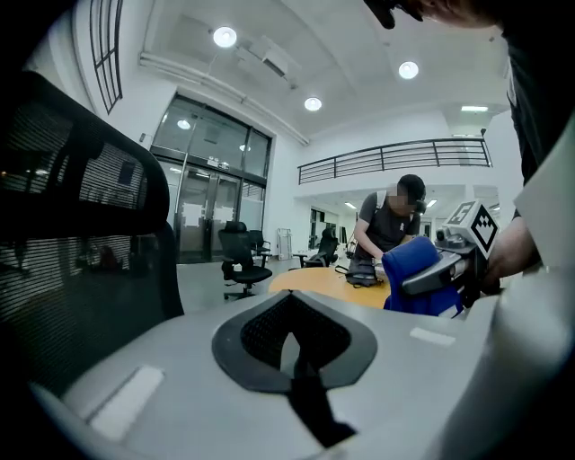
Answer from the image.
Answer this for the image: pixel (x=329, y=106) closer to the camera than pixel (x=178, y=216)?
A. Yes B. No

B.

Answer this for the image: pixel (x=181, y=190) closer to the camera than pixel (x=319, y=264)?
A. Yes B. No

B.

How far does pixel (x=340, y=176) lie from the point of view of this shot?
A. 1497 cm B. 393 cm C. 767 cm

B.

